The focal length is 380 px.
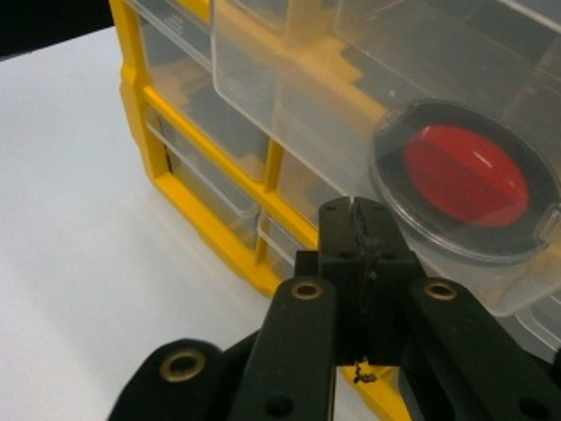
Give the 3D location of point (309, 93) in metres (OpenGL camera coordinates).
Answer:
(0.012, 0.046, -0.150)

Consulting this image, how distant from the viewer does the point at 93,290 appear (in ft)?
1.018

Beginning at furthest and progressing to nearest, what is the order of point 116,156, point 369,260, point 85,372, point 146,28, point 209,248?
point 116,156, point 209,248, point 85,372, point 146,28, point 369,260

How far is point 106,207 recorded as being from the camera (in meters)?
0.354

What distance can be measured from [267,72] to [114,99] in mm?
332

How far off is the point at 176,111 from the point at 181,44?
0.253 feet

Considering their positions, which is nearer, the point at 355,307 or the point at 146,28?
the point at 355,307

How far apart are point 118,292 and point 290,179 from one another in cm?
18.6

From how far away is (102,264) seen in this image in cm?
32.3

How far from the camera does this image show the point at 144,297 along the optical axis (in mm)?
311

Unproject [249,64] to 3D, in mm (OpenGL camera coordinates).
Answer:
(-13, 62, -162)

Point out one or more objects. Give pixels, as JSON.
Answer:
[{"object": "red disc", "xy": [465, 176]}]

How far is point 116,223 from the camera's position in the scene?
1.134ft

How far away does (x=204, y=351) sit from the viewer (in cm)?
6.2

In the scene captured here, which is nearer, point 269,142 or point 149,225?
point 269,142

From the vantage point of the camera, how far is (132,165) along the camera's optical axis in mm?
384

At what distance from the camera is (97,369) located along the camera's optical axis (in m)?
0.279
